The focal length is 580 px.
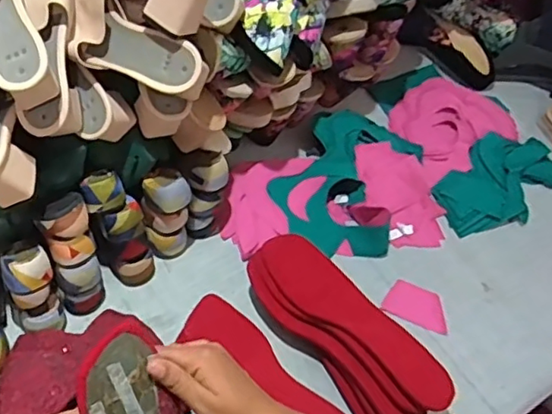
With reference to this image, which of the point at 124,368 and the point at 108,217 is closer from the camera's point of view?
the point at 124,368

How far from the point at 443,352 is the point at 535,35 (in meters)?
0.57

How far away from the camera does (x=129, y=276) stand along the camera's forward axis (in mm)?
713

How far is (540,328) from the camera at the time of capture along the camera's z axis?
0.81 m

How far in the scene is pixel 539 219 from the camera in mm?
905

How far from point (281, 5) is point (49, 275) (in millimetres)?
408

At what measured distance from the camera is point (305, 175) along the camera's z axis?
89.1 cm

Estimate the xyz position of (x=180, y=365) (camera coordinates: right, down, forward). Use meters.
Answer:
(-0.078, 0.126, 0.474)

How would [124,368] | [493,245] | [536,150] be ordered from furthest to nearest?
[536,150], [493,245], [124,368]

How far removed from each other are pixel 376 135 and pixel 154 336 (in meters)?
0.45

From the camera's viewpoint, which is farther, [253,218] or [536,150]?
[536,150]

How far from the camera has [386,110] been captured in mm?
990

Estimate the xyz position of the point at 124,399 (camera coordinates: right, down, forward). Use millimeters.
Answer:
(-118, 148, 450)

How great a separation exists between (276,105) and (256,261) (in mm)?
223

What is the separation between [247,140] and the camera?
0.87m

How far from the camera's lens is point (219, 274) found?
0.77 m

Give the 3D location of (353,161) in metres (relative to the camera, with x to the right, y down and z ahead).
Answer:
(0.107, -0.067, 0.869)

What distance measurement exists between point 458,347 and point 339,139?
1.041 feet

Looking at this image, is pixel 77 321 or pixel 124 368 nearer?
pixel 124 368

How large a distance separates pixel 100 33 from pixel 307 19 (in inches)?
10.78

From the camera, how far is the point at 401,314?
0.78 m

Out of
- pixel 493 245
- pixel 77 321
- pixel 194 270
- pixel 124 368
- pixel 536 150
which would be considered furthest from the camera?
pixel 536 150

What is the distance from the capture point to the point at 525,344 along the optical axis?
788 mm
